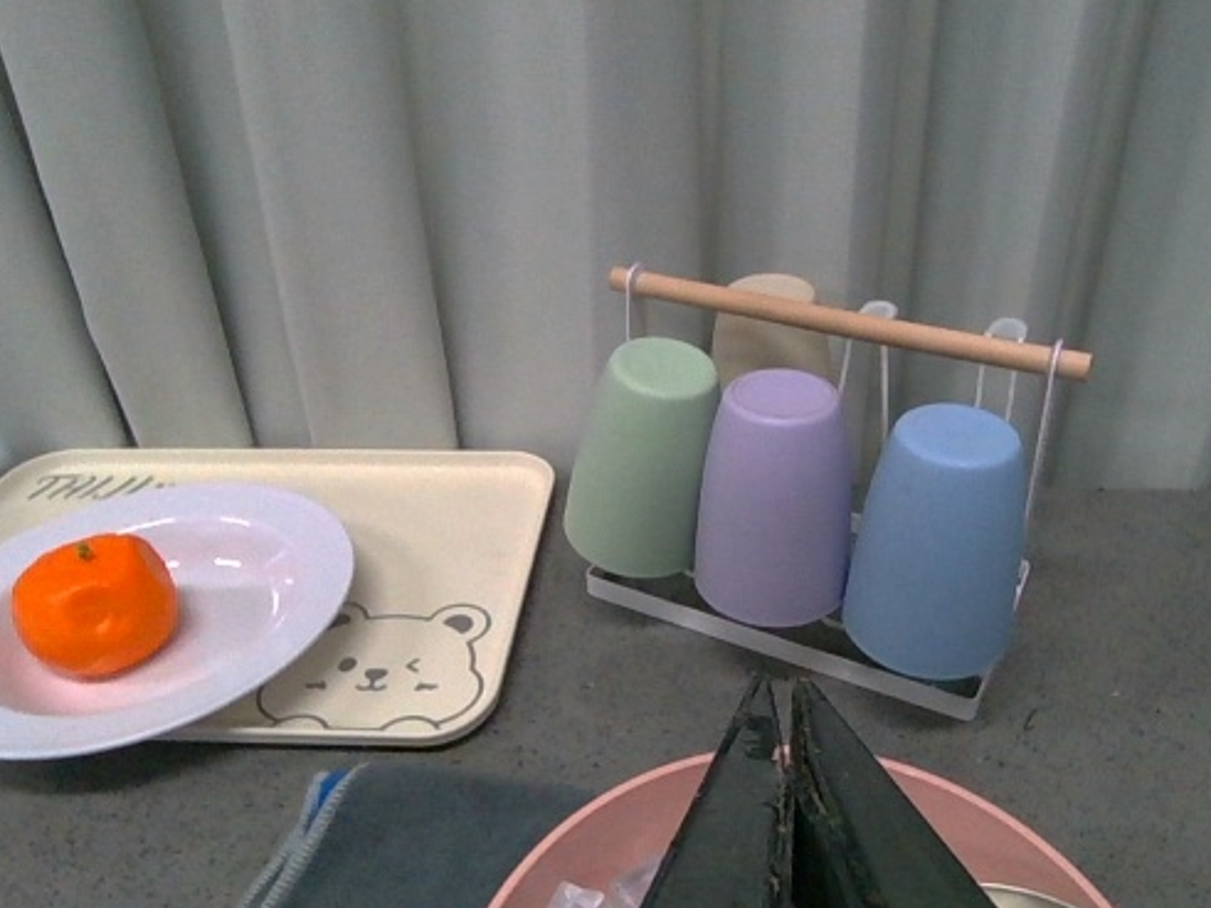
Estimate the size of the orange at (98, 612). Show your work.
True size ~ 7.2 cm
Opposite edges: (67, 543), (123, 669)
Apparent size = sqrt((123 - 67)**2 + (669 - 543)**2) = 138 px
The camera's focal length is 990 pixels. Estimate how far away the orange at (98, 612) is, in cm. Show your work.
Distance = focal length * true size / apparent size = 990 * 7.2 / 138 = 51.7 cm
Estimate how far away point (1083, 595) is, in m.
0.579
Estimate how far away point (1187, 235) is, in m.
0.613
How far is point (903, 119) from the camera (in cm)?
59.7
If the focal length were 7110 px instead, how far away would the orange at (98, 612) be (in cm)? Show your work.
Distance = focal length * true size / apparent size = 7110 * 7.2 / 138 = 371.0 cm
